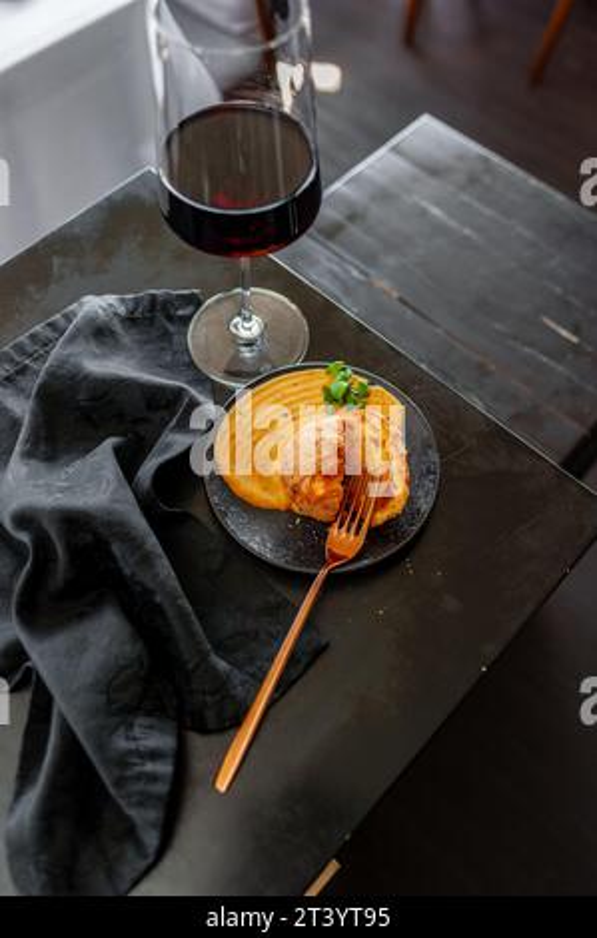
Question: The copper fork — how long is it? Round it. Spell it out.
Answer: Twenty centimetres.

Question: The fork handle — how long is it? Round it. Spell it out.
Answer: Fourteen centimetres.

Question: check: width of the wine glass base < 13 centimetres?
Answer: Yes.

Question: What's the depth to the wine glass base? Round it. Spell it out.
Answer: Ninety-three centimetres.

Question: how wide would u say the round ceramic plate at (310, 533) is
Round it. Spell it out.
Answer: Thirteen centimetres.

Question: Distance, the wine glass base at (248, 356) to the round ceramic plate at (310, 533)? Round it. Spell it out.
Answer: Fourteen centimetres.

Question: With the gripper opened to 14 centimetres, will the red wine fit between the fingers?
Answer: Yes.

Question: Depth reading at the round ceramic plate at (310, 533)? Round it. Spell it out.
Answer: Eighty-five centimetres.

